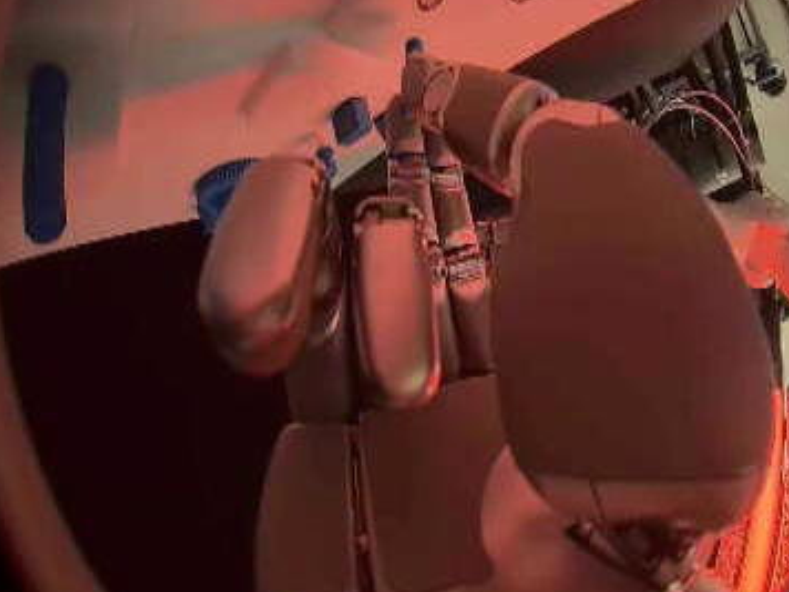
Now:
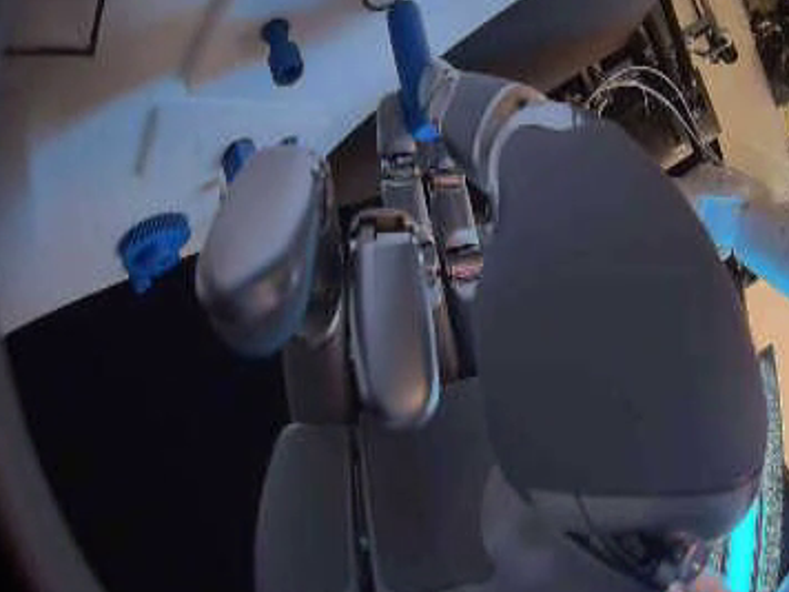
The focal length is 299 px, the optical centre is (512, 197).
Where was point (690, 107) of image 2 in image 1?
[744, 133]
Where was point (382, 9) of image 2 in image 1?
[518, 1]
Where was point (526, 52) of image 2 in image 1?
[603, 60]
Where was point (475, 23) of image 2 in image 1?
[577, 27]
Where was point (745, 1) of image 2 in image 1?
out of view
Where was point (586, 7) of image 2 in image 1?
[662, 26]
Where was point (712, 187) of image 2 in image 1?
[760, 213]
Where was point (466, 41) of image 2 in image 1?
[563, 42]
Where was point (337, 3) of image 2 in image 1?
out of view
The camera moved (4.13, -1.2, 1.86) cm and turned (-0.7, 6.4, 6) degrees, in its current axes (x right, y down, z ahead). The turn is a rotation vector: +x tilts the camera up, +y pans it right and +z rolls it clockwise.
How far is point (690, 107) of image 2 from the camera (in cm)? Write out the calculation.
Same point in image 1: (744, 133)
Lens distortion: too large to triangulate
Depth: about 51.7 cm
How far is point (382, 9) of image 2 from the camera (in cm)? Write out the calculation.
Same point in image 1: (518, 1)
Lens distortion: too large to triangulate
Depth: about 12.6 cm
